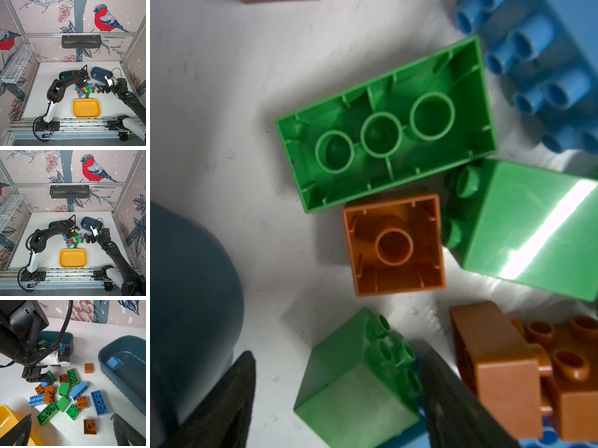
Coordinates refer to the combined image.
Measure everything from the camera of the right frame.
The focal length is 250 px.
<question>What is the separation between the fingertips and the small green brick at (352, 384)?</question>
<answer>0.9 cm</answer>
